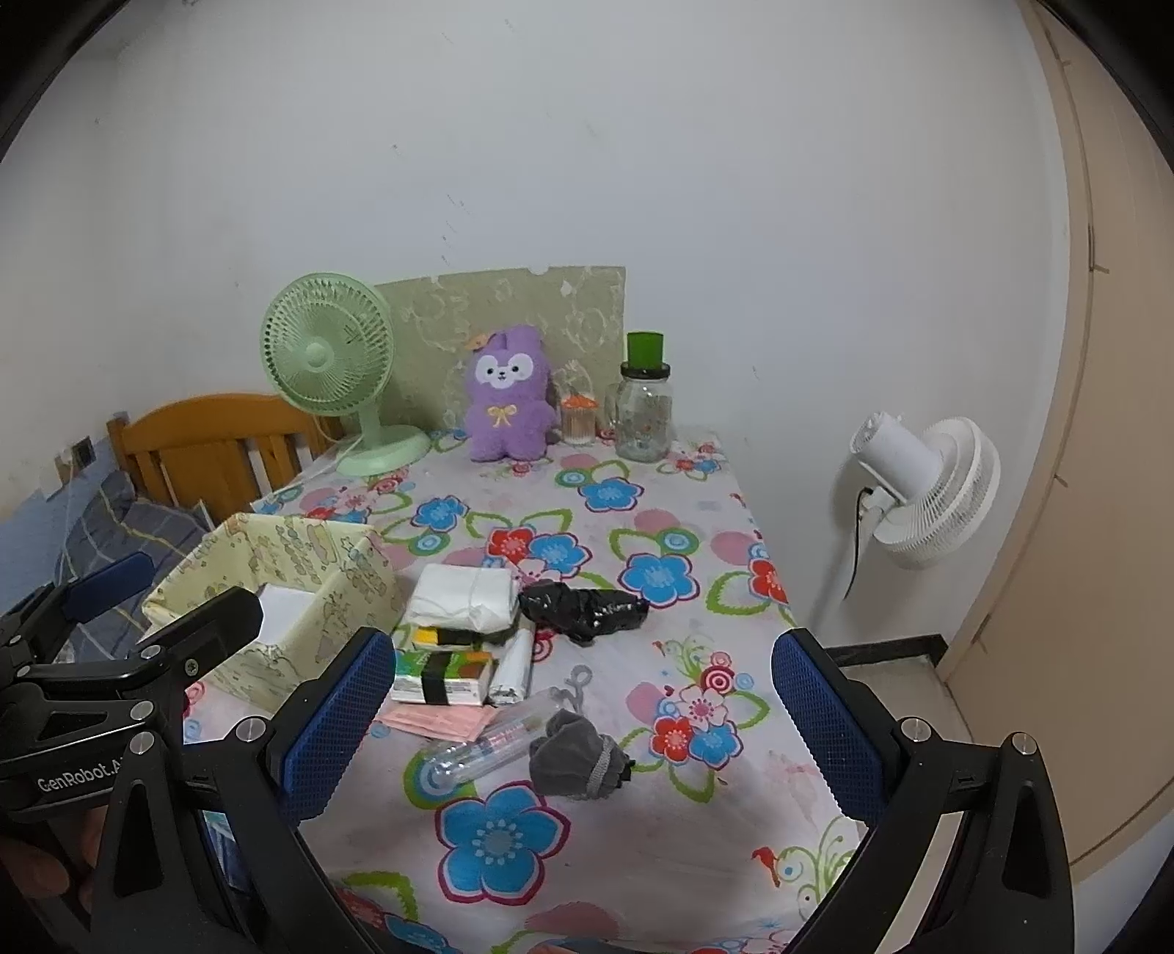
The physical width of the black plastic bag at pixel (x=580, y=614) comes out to five centimetres.
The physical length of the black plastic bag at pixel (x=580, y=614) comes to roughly ten centimetres.
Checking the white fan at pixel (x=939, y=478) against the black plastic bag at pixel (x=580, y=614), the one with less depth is the black plastic bag.
